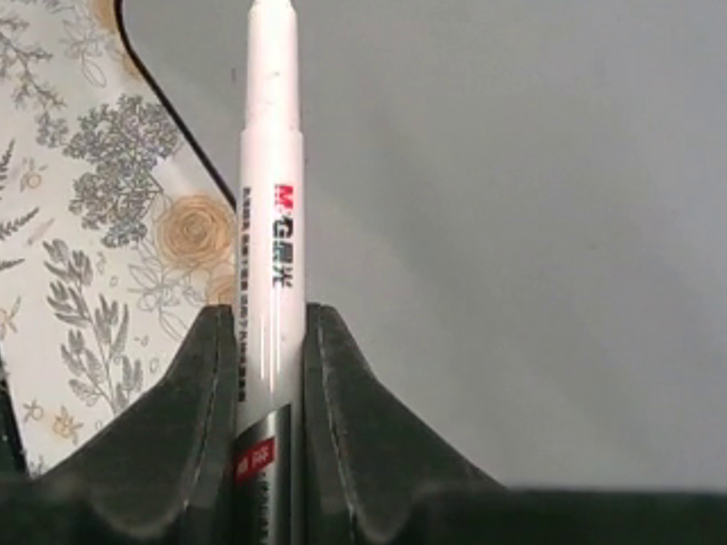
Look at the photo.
Can you tell how far the point at (164, 132) is from the camera? Roughly is fine.
Answer: ~46 cm.
Range to the point at (35, 273)? Roughly is fine.
Answer: ~43 cm.
Which lies at the greater depth: the point at (655, 51) or the point at (303, 348)?
Answer: The point at (655, 51).
How much depth separates the point at (155, 459) from the point at (641, 319)? Roughly is fine.
Answer: ~18 cm.
How much is the distance from the point at (641, 319) to the point at (35, 273)? Roughly is fine.
Answer: ~29 cm.
What distance separates the point at (203, 341) from the camera? Roughly is fine.
Answer: ~12 cm.
